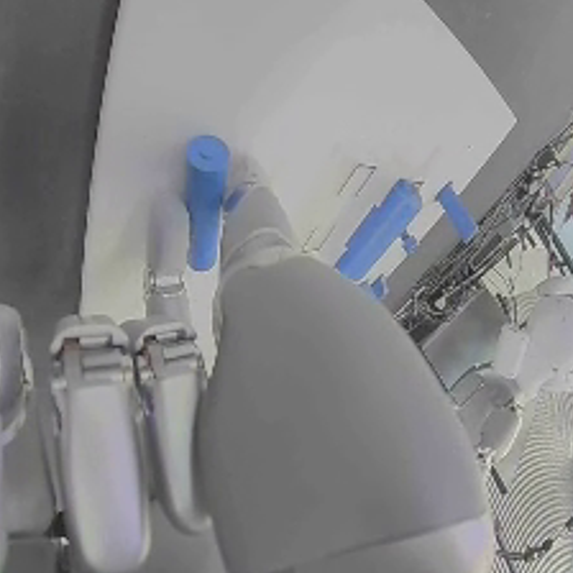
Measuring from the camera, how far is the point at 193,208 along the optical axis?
12.0 centimetres

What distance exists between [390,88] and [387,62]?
0.049ft

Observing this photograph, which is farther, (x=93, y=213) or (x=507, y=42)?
(x=507, y=42)

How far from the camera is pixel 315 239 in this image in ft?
0.672

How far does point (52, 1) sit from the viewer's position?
0.059 meters

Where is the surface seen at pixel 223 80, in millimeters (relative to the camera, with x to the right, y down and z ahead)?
(-19, -52, 100)

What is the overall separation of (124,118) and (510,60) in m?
0.271

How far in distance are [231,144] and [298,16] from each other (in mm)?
43

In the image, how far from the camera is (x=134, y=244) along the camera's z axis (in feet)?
0.415

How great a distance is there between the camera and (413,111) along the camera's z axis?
17.5 centimetres

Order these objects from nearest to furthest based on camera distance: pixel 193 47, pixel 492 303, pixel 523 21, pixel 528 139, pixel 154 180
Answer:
pixel 193 47, pixel 154 180, pixel 523 21, pixel 528 139, pixel 492 303

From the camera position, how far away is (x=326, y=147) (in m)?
0.153

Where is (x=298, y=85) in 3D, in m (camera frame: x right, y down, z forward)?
(0.005, -0.059, 0.118)

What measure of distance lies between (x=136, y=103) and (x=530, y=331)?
16.01 inches

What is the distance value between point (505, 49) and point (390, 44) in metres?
0.140

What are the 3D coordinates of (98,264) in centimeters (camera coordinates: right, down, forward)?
(-7.4, -0.7, 12.4)

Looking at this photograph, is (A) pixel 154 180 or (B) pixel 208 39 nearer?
(B) pixel 208 39

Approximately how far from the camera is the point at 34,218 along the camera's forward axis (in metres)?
0.096

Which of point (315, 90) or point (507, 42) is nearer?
point (315, 90)

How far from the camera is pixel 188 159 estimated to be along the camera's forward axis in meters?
0.109

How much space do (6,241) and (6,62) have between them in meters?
0.055

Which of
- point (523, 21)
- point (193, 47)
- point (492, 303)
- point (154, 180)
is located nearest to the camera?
point (193, 47)

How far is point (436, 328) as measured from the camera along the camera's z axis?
1.004m
